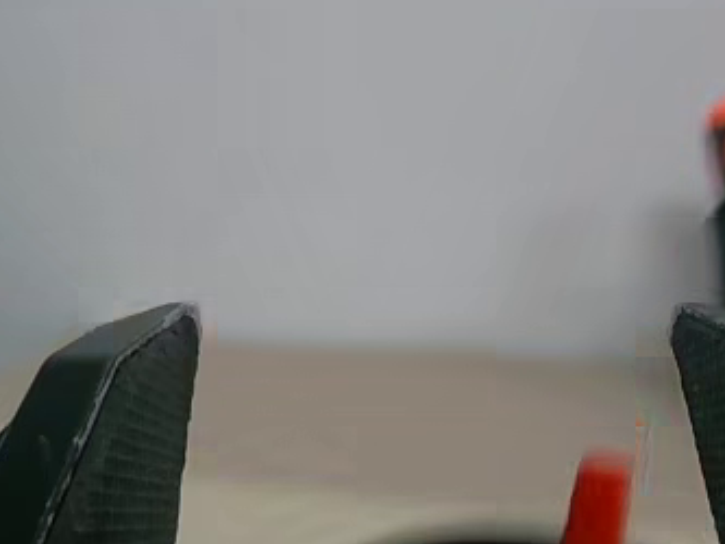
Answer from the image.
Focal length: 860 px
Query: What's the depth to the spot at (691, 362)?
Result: Depth: 4.0 in.
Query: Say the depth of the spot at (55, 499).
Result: Estimated at 2.4 in.
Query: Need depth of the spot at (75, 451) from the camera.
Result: Somewhere near 2.6 in.
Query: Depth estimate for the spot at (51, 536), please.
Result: 2.4 in or so.
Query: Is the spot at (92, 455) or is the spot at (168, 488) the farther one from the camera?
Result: I think the spot at (168, 488).
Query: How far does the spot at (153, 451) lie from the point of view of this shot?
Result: About 3.3 in.
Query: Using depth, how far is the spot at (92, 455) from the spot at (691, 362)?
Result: About 2.7 in, straight-line.
